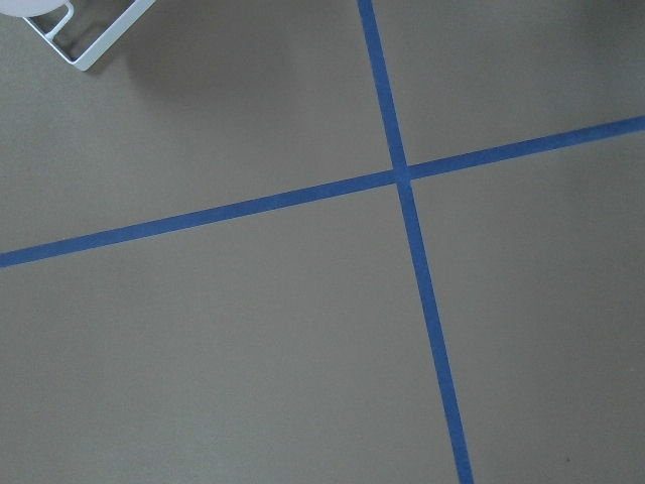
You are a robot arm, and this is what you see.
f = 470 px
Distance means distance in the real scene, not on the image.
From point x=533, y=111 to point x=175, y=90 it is 25.0 cm.
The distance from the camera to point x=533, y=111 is 32.4 cm.
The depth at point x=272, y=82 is 32.9 cm.
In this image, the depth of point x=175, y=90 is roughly 33.2 cm.
